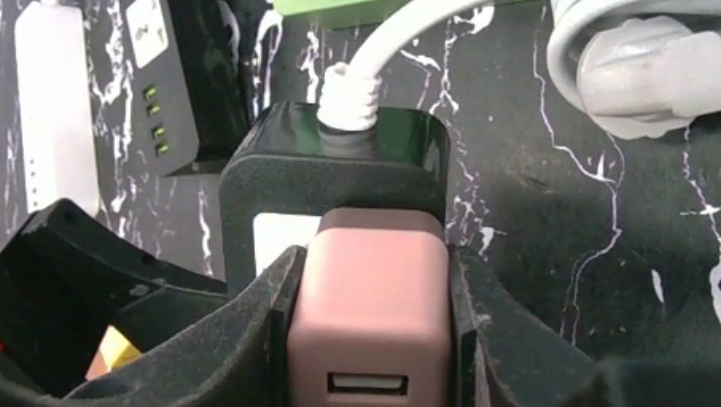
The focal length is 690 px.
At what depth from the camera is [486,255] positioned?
25.9cm

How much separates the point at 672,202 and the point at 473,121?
0.08m

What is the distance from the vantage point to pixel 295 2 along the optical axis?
11.66 inches

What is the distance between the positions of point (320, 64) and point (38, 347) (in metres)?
0.17

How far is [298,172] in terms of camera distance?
5.82 inches

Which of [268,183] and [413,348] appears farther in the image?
[268,183]

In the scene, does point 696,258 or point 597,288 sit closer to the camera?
point 696,258

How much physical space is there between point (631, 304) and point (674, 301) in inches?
0.56

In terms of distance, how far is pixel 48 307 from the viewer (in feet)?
0.83

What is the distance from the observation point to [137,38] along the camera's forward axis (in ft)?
1.24

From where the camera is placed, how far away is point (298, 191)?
0.491 ft

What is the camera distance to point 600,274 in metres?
0.23

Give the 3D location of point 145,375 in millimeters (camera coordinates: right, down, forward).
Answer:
(-24, 19, 80)

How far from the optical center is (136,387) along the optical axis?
76 millimetres

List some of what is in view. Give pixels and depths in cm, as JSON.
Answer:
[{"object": "black socket strip", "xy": [331, 164], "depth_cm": 14.7}, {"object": "pink plug", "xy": [368, 379], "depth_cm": 11.1}]

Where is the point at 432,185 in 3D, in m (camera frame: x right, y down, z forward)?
(0.016, -0.004, 0.147)

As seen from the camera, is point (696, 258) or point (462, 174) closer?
point (696, 258)

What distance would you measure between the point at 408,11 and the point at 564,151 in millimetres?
110
